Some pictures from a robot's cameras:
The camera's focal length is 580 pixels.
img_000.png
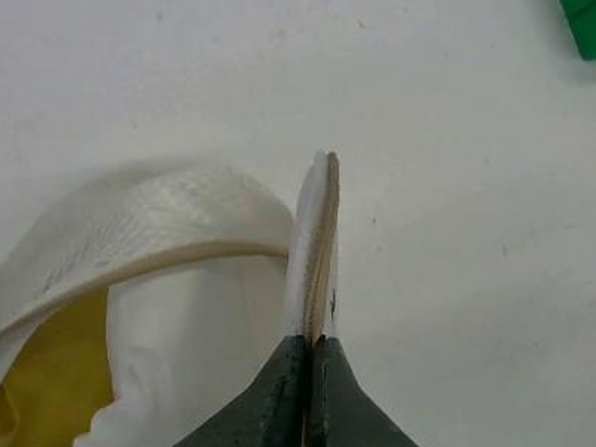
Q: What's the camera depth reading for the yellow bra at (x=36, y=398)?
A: 295 millimeters
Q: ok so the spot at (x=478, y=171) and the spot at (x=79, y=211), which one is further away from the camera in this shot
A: the spot at (x=478, y=171)
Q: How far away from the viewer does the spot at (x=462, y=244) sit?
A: 388 millimeters
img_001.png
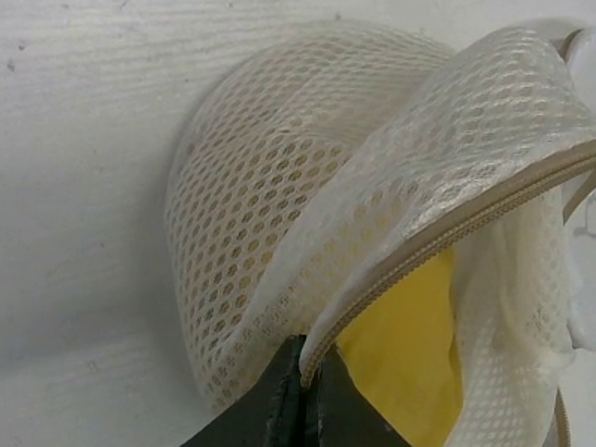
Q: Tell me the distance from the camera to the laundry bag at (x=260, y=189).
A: 182 millimeters
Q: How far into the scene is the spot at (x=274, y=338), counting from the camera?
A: 151 millimeters
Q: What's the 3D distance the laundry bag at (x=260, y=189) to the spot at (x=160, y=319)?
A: 71 millimeters
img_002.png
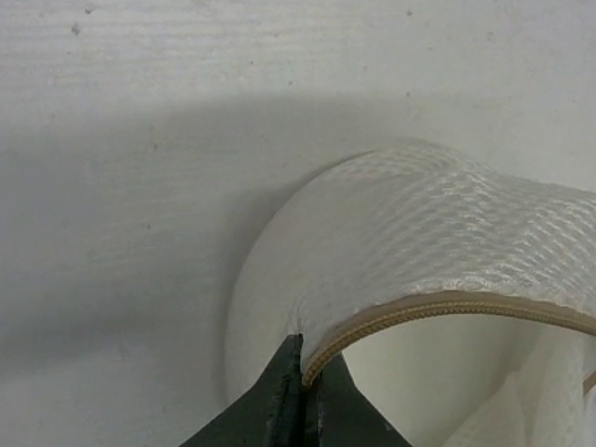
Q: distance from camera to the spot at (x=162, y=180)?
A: 194 millimeters
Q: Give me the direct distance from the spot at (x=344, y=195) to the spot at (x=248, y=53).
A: 58 millimeters
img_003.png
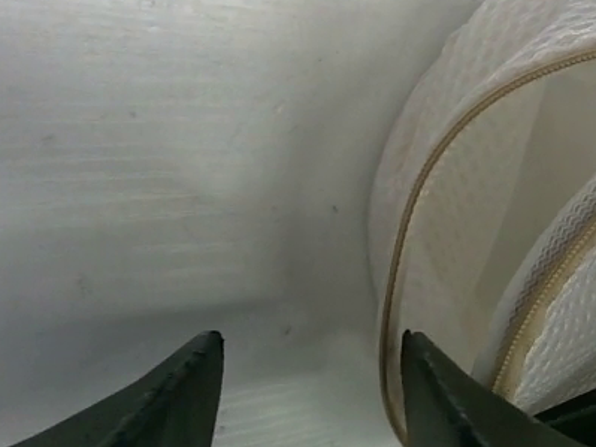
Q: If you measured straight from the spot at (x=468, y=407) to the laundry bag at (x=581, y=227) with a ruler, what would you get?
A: 43 millimeters
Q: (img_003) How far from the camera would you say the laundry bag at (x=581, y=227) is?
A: 109 millimeters
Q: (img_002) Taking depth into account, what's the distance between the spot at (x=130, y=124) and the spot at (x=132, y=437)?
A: 107 millimeters
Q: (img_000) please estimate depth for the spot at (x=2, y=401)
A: 293 millimeters
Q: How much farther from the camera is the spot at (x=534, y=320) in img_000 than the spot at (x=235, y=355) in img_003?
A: 218 millimeters
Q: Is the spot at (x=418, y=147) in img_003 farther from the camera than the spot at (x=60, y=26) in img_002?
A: no
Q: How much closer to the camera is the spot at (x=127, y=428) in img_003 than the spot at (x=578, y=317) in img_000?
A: 315 millimeters
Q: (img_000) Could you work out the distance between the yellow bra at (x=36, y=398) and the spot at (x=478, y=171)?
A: 305 millimeters
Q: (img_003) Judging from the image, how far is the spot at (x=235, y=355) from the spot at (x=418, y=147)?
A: 81 millimeters
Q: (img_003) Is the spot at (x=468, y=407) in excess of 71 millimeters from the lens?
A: yes
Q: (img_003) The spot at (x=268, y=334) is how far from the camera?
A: 177 millimeters
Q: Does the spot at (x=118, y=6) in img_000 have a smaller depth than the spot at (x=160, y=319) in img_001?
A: no
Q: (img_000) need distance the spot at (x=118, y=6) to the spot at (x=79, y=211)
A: 127 millimeters
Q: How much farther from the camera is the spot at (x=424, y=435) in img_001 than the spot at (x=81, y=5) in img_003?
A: 65 millimeters
